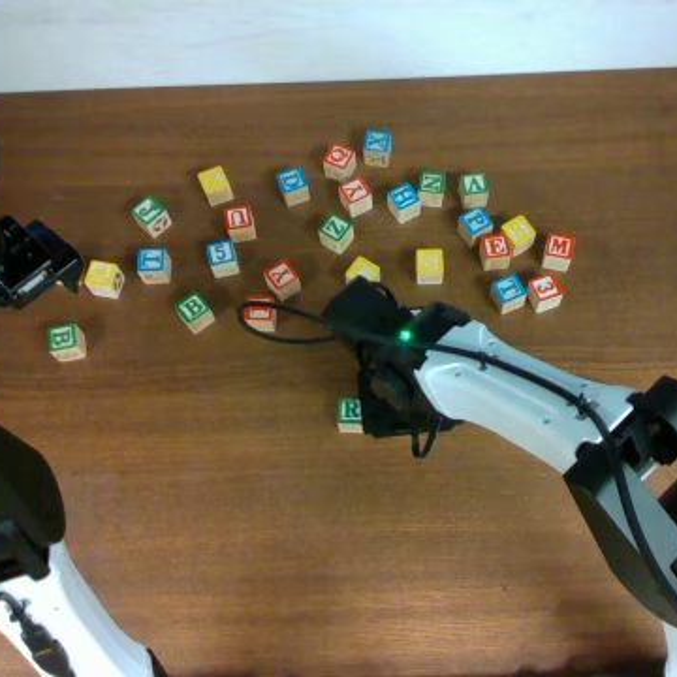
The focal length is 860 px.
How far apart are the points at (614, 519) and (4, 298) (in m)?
0.512
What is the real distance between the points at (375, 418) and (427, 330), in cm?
19.2
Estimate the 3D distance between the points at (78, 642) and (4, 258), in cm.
30.4
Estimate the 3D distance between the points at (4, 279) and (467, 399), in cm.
38.8
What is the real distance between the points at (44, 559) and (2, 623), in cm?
6.8
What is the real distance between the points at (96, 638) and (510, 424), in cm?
33.5
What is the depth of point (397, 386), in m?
0.663
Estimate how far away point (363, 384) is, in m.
0.838
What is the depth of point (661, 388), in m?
0.505
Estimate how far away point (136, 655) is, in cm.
67.8
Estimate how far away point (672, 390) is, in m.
0.499
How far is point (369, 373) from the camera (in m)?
0.841
